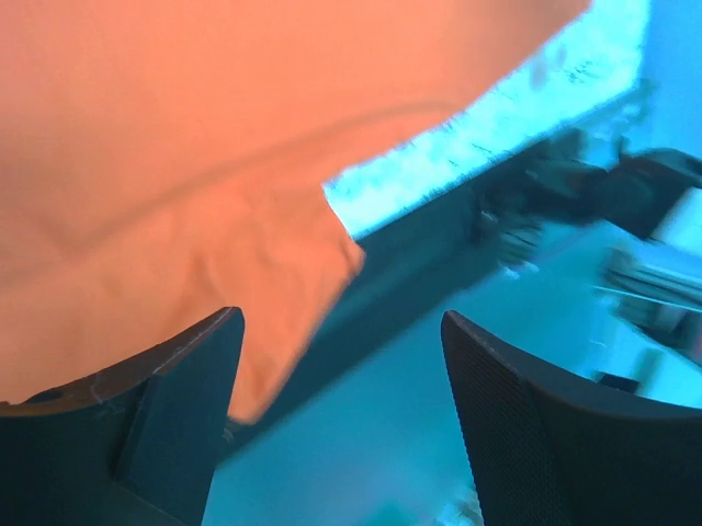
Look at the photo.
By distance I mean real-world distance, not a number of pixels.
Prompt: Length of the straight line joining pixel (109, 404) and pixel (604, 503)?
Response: 3.0 in

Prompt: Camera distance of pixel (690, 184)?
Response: 13.2 in

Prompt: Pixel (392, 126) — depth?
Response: 12.5 in

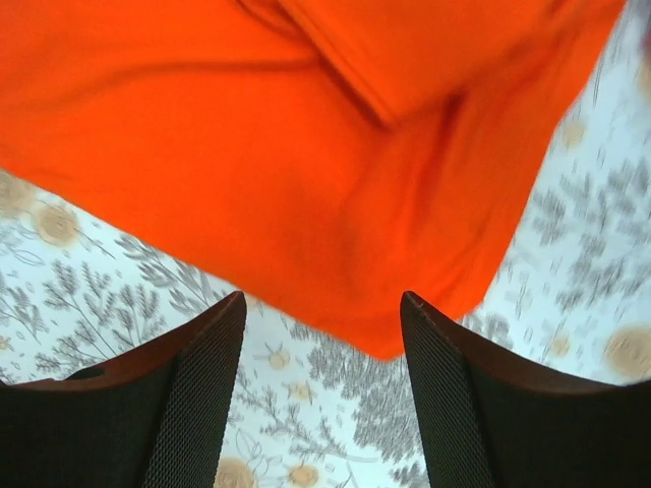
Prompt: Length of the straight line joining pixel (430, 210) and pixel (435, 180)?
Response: 0.8 in

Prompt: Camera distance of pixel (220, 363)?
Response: 4.3 in

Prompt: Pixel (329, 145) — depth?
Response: 10.0 in

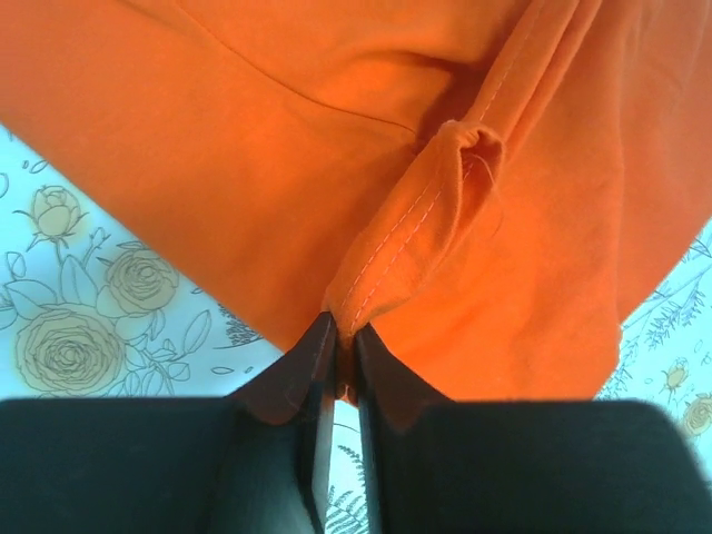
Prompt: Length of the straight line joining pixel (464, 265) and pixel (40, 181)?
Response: 6.6 in

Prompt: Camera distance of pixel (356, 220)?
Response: 7.1 in

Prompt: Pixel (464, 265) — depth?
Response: 7.3 in

